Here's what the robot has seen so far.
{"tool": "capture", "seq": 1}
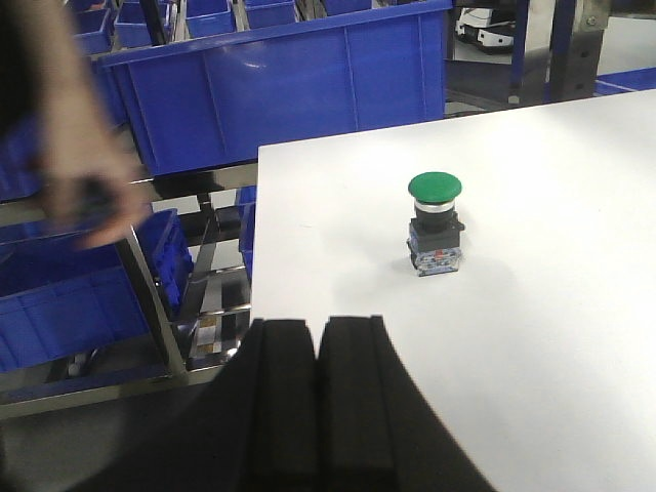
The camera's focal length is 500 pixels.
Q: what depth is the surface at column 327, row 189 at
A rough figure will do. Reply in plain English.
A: The depth is 54 centimetres.
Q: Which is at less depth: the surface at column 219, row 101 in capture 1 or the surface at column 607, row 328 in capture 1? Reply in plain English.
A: The surface at column 607, row 328 in capture 1, I think.
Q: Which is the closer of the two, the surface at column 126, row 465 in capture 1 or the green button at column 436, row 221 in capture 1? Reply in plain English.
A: Closer: the surface at column 126, row 465 in capture 1
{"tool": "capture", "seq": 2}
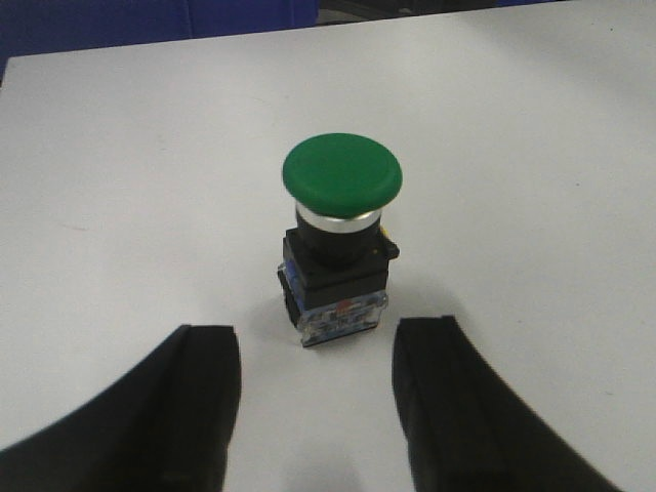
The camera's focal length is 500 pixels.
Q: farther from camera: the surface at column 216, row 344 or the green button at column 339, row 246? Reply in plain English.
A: The more distant is the green button at column 339, row 246.
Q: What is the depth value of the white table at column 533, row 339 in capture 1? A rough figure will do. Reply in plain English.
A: Looks like 33 centimetres.
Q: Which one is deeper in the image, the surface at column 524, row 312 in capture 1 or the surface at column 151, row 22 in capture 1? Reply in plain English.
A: The surface at column 151, row 22 in capture 1 lies farther out.
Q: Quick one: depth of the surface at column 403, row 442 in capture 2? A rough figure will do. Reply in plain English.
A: Approximately 18 centimetres.
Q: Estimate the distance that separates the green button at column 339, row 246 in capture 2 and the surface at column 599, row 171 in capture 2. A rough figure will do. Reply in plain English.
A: Around 21 centimetres, point to point.
